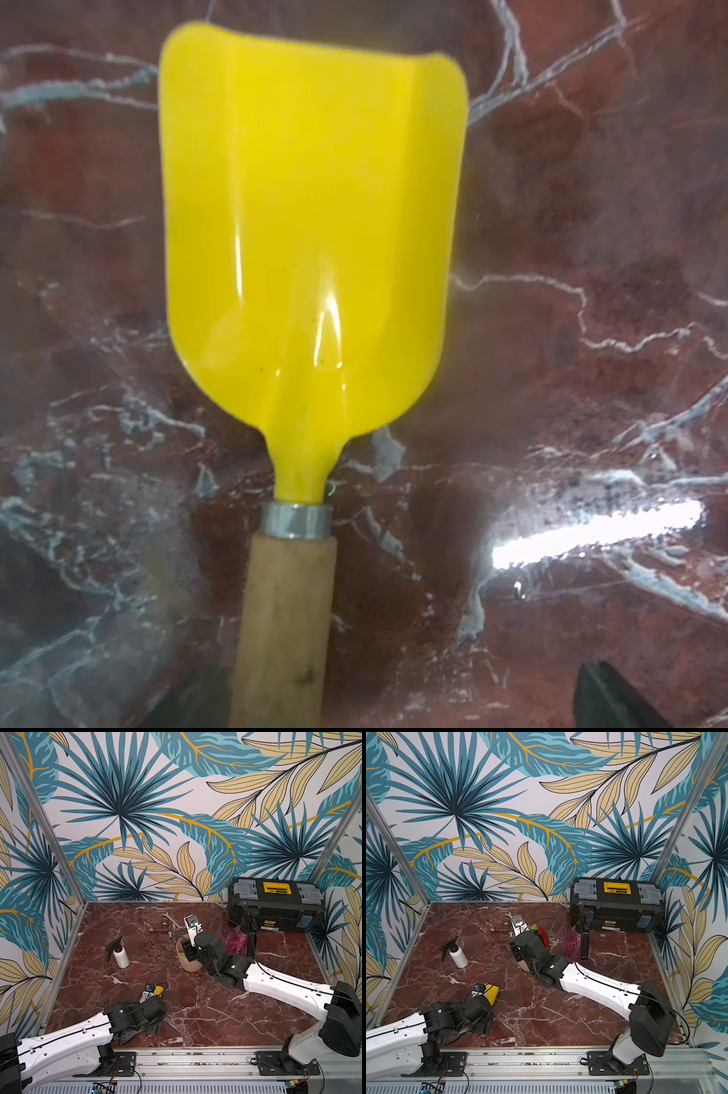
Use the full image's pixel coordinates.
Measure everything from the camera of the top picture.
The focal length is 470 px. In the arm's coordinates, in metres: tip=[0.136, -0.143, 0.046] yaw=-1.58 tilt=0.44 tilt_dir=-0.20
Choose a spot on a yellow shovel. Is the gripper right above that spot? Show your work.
Yellow shovel: pixel (308, 239)
Going straight down, the gripper lands at: (386, 597)
Error right in the image ≈ -0.019 m
Error up in the image ≈ 0.090 m
Image right, in the arm's axes = (cos(yaw), sin(yaw)) = (cos(-1.58), sin(-1.58)) = (-0.009, -1.000)
Image up, in the arm's axes = (-sin(yaw), cos(yaw)) = (1.000, -0.009)
Move = error right × image right + error up × image up = -0.019 × (-0.009, -1.000) + 0.090 × (1.000, -0.009) = (0.090, 0.018) m
New position = tip + move = (0.136, -0.143) + (0.090, 0.018) = (0.226, -0.125) m
Distance to move = √(0.090² + 0.018²) = 0.092 m
Lined up (within 0.02 m)? 0.092 ≥ 0.02, so no
